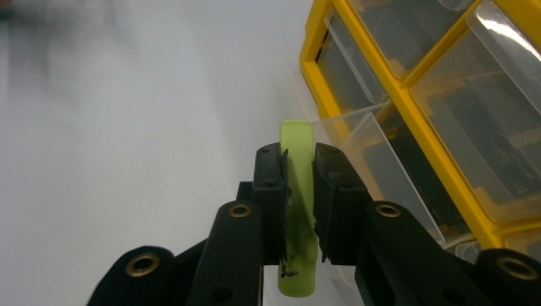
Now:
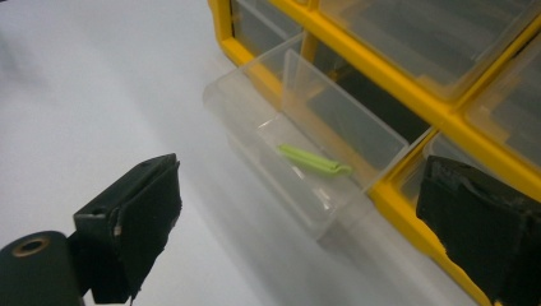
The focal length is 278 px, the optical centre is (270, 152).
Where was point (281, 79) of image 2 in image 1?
[351, 129]
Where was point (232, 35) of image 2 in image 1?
[316, 59]
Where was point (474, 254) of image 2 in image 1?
on the gripper
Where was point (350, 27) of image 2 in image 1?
[433, 119]
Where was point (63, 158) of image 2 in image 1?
[136, 124]
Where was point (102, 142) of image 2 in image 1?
[172, 120]
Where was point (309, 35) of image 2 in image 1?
[391, 104]
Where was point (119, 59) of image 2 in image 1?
[204, 43]
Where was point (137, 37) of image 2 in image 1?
[225, 26]
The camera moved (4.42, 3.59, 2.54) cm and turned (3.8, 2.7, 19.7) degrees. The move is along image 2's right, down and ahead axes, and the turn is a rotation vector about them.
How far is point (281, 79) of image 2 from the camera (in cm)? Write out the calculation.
Same point in image 1: (351, 129)
Lens distortion: small
Without the rotation = (351, 129) rotated by (-3.8, -2.7, -19.7) degrees = (328, 124)
Parallax in x = 328 − 281 = 47 px
Pixels from centre = 328 − 270 = 58 px
Depth = (focal length × move right − pixels from centre × move ahead) / parallax = (278 × 4.42 − 58 × 2.54) / 47 = (1228.76 − 147.32) / 47 = 1081.44 / 47 = 23.0 cm
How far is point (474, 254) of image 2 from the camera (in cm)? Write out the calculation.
Same point in image 1: it moves with the camera, so can't triangulate
Estimated depth ≈ 7.0 cm
